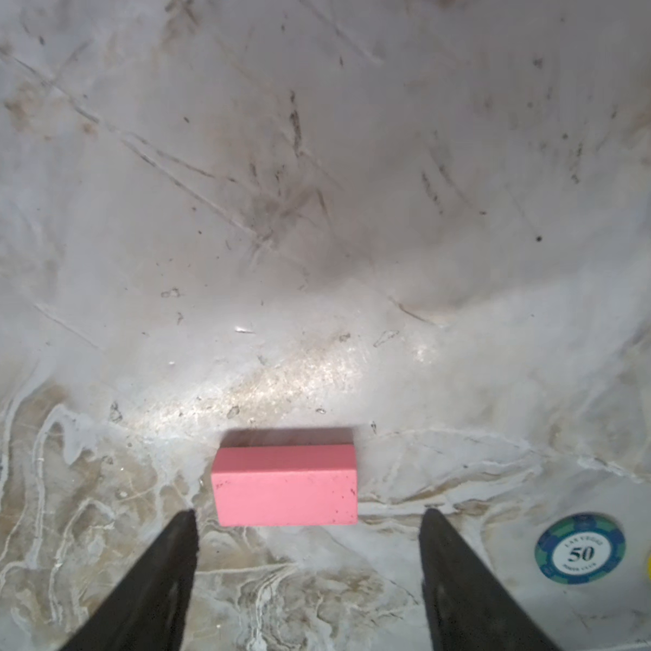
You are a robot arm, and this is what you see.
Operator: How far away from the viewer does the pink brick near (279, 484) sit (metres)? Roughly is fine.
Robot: 0.15 m, roughly.
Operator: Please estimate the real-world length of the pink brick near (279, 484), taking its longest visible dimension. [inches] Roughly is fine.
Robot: Looks like 2 in.
